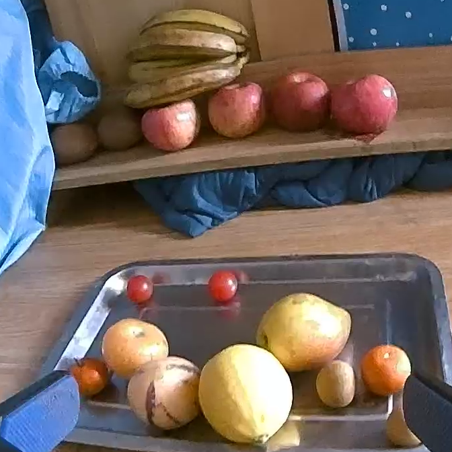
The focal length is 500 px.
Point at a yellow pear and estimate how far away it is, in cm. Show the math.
Pixel: (303, 329)
Endpoints: (275, 303), (336, 357)
Apparent size = √((336 - 275)² + (357 - 303)²) = 81 px
Real size ≈ 5.4 cm
Distance = focal length × real size / apparent size = 500 × 5.4 / 81 = 33.3 cm
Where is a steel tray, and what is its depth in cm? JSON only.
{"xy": [393, 296], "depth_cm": 39.0}
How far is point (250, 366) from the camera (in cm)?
29.1
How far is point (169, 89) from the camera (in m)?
0.506
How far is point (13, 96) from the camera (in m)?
0.517
